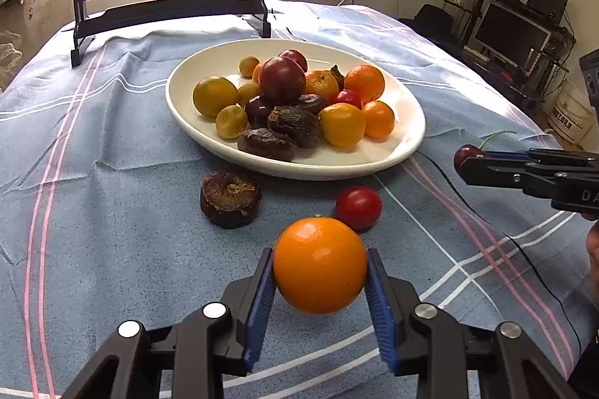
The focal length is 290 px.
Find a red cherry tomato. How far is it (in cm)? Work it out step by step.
Location: (359, 207)
Edge pixels: (339, 194), (378, 220)
Size in the image = √((378 − 339)² + (220 − 194)²) = 47 px
Physical size ≈ 3.1 cm
Depth = focal length × physical size / size in the image = 290 × 3.1 / 47 = 19.1 cm
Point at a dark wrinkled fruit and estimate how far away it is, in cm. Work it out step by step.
Location: (229, 199)
Edge pixels: (230, 170), (230, 229)
Size in the image = 229 − 170 = 59 px
Physical size ≈ 3.8 cm
Depth = focal length × physical size / size in the image = 290 × 3.8 / 59 = 18.7 cm
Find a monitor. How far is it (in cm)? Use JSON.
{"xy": [510, 33], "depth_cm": 115.6}
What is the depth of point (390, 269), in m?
0.181
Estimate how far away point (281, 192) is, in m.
0.209
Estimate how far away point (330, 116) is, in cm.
22.9
